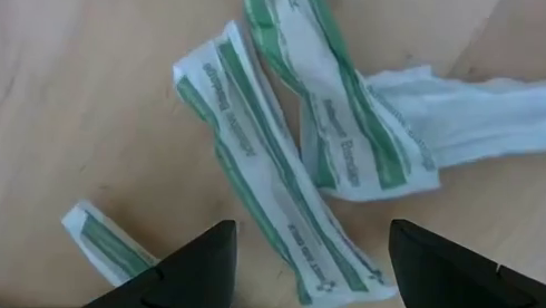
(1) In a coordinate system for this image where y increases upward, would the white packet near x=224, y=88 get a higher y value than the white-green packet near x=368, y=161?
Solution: Yes
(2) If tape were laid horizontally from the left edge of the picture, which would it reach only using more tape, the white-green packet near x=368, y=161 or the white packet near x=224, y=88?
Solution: The white-green packet
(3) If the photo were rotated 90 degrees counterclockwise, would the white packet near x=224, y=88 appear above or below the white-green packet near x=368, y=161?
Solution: Below
